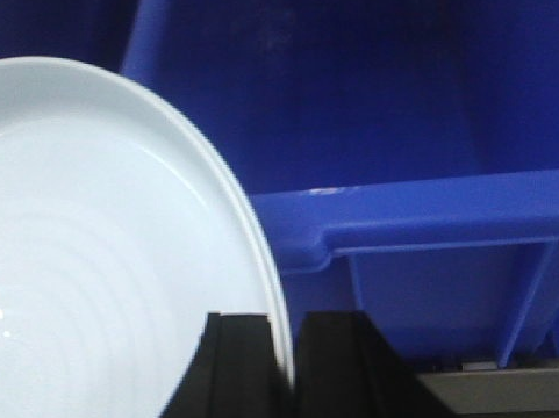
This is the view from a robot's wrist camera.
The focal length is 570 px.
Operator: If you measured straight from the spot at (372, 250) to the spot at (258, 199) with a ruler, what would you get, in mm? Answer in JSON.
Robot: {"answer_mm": 42}
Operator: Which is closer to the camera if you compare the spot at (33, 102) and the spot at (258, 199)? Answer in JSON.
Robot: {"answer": "spot at (33, 102)"}
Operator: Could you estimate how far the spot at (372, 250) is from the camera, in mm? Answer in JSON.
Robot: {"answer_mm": 190}
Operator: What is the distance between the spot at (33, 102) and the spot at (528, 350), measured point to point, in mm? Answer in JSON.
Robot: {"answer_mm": 259}
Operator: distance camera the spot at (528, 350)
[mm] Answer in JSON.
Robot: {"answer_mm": 296}
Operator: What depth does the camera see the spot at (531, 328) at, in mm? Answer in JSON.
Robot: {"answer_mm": 270}
